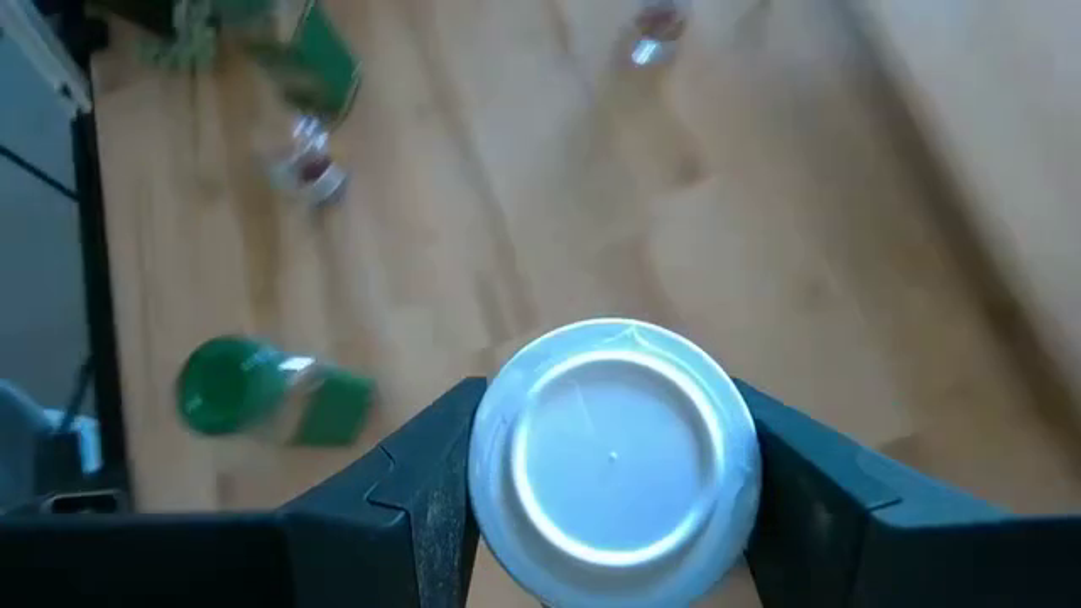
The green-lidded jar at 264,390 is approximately 3.7 centimetres in width.
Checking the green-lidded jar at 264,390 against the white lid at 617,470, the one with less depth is the white lid.
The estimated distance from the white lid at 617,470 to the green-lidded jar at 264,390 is 20.2 centimetres.
